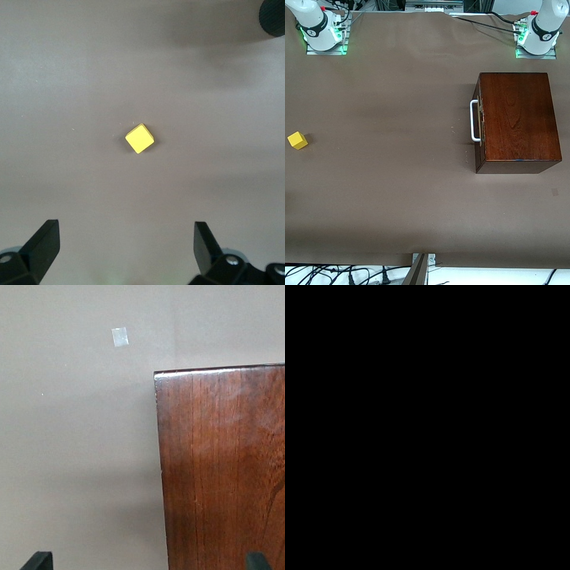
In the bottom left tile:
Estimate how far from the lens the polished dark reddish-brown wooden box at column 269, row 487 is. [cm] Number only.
37.9

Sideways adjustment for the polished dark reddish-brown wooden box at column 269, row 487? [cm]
12.5 right

